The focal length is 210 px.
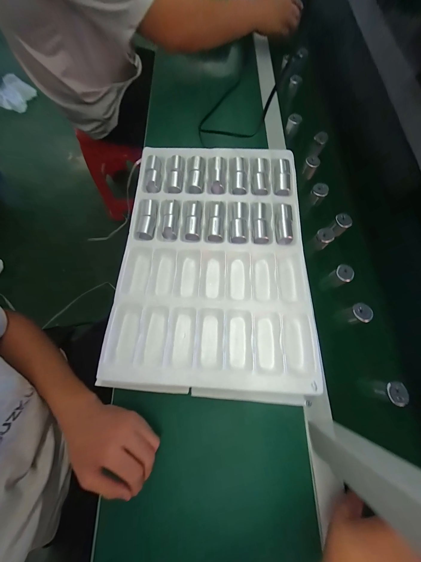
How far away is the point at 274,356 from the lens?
332 millimetres

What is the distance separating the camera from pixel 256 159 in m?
0.428

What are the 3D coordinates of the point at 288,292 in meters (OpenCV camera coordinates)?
(0.134, 0.020, 0.360)

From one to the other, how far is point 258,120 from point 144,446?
766 mm

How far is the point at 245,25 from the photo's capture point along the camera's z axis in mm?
642

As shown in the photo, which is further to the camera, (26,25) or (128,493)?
(26,25)

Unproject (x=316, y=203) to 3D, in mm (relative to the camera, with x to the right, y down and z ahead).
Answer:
(223, -164, 443)

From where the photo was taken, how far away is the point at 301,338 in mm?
324

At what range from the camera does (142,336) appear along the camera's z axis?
0.331m

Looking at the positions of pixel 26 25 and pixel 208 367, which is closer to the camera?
pixel 208 367

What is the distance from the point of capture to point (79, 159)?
1288mm

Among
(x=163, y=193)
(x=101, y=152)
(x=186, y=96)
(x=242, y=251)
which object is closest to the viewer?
(x=242, y=251)

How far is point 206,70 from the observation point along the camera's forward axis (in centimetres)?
63.6

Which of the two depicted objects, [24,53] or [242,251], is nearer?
[242,251]

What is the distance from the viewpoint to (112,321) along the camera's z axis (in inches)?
13.18

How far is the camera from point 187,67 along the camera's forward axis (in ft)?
2.031

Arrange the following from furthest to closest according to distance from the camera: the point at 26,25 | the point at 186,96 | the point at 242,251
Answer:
the point at 186,96 > the point at 26,25 > the point at 242,251

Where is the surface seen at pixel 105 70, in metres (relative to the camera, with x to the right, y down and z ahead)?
(-0.316, -0.633, 0.634)

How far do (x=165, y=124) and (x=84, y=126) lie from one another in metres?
0.283

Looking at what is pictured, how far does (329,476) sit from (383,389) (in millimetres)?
149

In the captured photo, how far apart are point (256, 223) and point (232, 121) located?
360 millimetres

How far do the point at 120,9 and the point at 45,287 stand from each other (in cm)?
130.0

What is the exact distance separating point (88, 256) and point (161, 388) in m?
1.225
